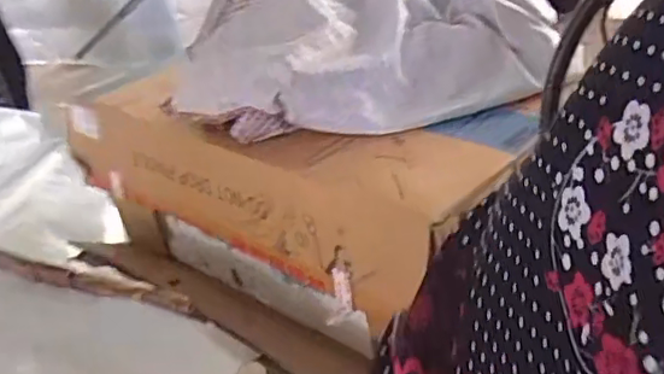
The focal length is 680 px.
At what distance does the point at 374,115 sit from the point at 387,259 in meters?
0.164

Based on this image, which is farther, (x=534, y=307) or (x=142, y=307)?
(x=142, y=307)

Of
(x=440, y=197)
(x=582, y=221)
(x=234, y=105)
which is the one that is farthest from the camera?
(x=234, y=105)

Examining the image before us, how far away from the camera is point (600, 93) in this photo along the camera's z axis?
0.198 metres

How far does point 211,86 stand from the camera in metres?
0.799

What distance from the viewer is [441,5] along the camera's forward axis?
847mm

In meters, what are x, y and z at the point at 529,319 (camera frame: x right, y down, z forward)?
(0.066, 0.044, 0.222)

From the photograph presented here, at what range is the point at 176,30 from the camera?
2300 mm

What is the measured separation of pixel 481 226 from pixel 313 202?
1.352 ft

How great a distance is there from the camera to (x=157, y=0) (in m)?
2.039

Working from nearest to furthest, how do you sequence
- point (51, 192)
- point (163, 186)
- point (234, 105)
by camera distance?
point (234, 105) < point (163, 186) < point (51, 192)

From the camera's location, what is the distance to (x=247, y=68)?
73.4cm

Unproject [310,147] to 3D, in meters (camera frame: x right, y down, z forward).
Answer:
(-0.021, -0.040, 0.729)

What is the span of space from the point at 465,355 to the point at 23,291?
29.90 inches

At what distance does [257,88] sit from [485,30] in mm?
270

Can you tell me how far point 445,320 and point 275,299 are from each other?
614 millimetres

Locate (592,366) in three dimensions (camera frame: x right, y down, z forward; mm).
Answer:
(77, 53, 194)

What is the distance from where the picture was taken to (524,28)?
77.6cm

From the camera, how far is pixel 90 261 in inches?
38.60

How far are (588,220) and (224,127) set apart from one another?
0.625 meters

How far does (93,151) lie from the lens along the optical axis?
100.2 cm

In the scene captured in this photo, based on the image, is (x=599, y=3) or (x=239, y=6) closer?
(x=599, y=3)

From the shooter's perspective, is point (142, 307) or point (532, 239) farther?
point (142, 307)
